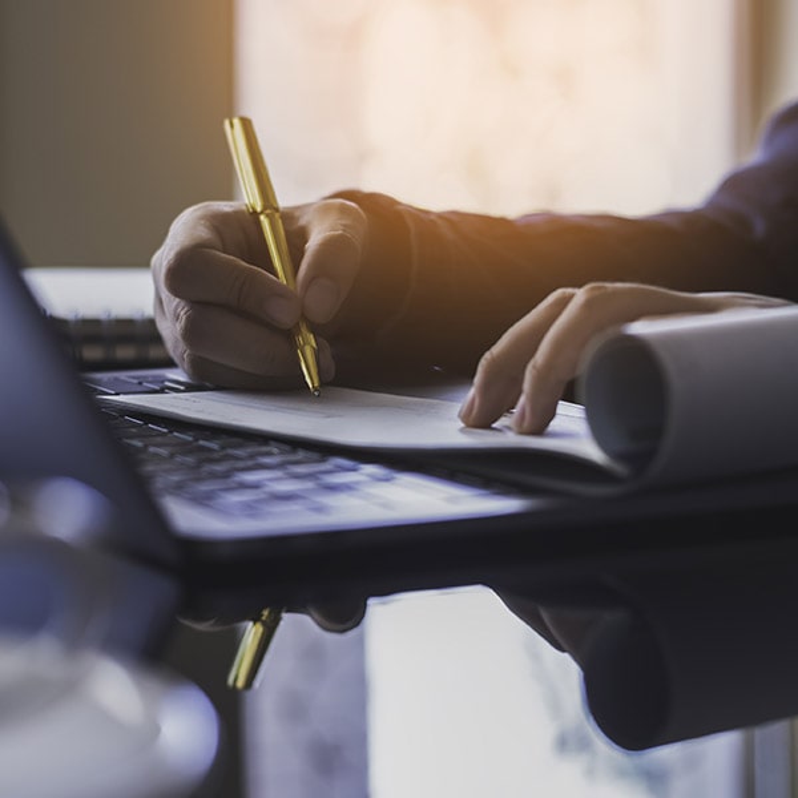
> What's the z-distance of the laptop keyboard at 274,471 from the camera? Measure in centimetres.
Approx. 77.0 cm.
> What's the z-distance of pixel 393,571 from the camera? Measure in centimetres.
Approx. 71.4 cm.
> What's the z-distance of pixel 476,620 from the camera? Measure in centimetres.
Approx. 68.6 cm.
